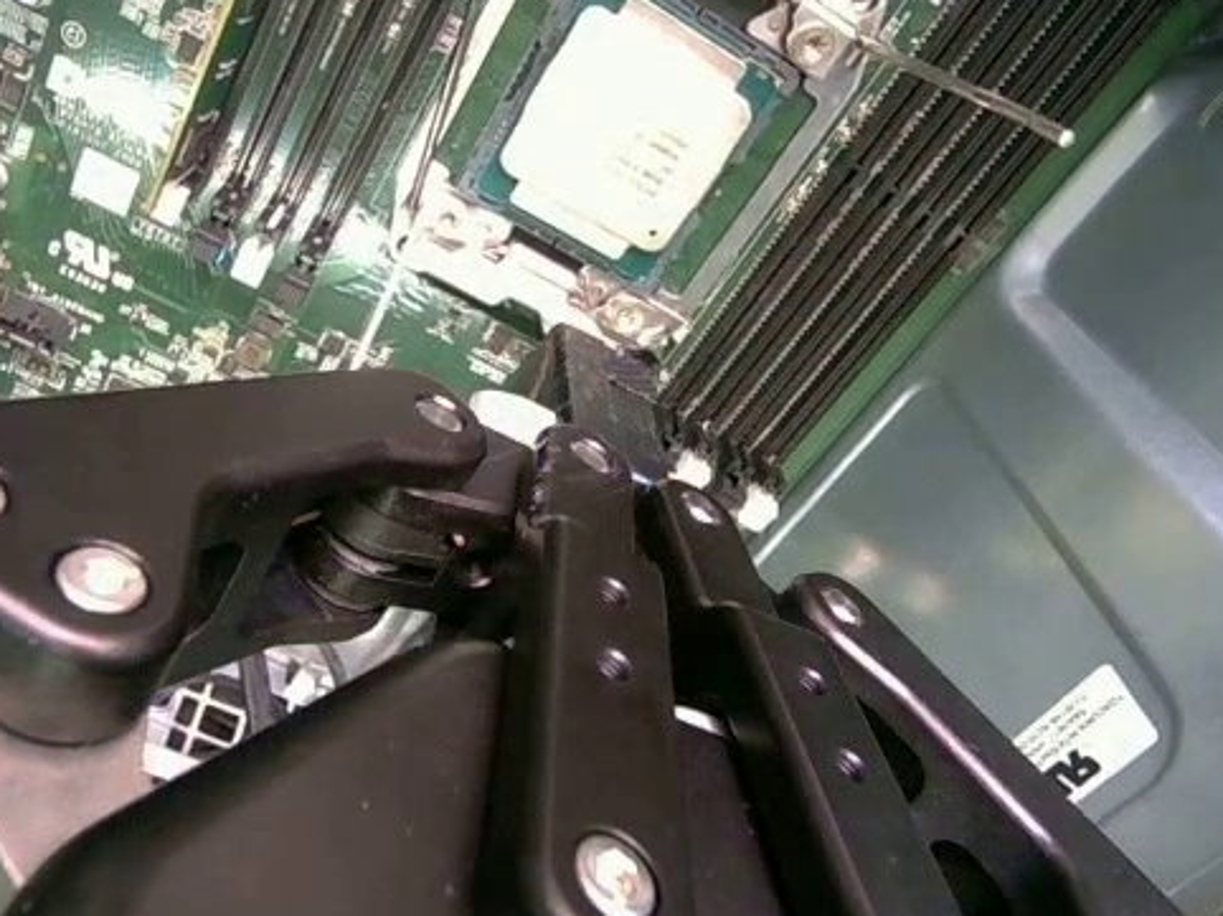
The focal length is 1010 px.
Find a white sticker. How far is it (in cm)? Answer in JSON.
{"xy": [1099, 729], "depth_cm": 15.6}
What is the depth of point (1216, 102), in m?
0.20
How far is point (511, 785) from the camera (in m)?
0.07
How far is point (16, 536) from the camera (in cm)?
6.9
